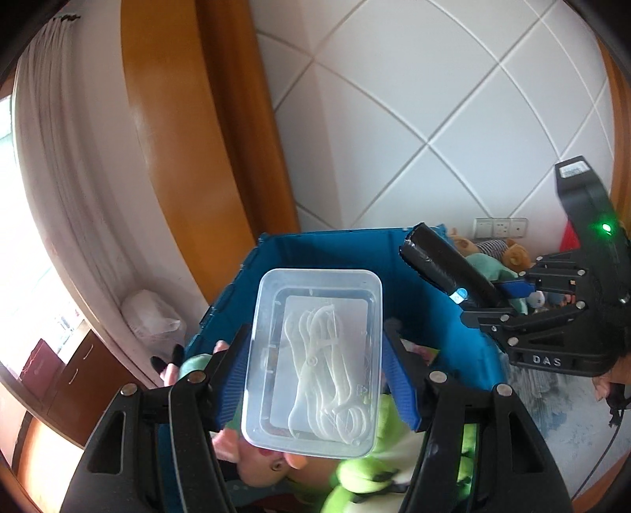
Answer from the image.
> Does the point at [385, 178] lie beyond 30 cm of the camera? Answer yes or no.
Yes
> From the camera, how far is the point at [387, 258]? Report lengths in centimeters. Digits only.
51.7
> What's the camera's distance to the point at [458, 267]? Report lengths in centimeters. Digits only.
17.6
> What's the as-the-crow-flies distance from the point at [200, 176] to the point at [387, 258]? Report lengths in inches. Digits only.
21.1
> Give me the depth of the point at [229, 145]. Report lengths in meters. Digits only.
0.554
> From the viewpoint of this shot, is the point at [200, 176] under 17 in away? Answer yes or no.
No
